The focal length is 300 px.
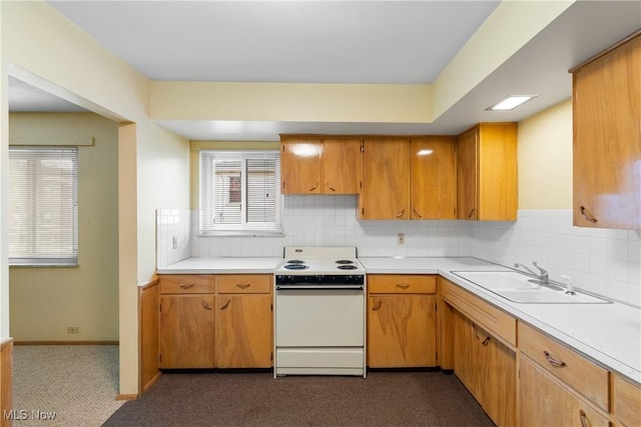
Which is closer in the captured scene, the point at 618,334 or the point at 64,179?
the point at 618,334

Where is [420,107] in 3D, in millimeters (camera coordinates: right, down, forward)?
(815, -868, 2484)

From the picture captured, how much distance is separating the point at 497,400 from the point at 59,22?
10.8 feet

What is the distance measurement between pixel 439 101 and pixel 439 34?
63 cm

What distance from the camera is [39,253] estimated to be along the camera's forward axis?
3.06m

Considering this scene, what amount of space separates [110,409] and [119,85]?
7.35 feet

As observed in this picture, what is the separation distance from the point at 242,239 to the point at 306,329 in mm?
1231

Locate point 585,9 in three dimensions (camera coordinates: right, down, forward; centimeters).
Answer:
(96, -74, 110)

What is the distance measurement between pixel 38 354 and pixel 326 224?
2998 mm

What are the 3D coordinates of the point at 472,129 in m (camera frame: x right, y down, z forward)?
(1.32, -0.73, 2.64)

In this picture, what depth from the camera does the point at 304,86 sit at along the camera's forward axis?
8.01ft

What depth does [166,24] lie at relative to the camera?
5.53 ft

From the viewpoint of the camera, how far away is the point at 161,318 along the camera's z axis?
2533 millimetres

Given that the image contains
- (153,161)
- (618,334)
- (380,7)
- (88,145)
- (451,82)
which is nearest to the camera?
(618,334)

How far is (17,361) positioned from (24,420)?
1049 mm

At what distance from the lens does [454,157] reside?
2.93 metres

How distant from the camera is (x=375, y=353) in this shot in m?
2.54

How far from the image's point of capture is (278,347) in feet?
8.23

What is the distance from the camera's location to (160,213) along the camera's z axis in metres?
2.56

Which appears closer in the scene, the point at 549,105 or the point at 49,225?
the point at 549,105

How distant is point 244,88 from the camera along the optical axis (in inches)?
95.4

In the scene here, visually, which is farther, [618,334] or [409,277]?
[409,277]

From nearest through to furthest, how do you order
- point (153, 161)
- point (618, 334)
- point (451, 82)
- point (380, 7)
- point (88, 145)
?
point (618, 334), point (380, 7), point (451, 82), point (153, 161), point (88, 145)
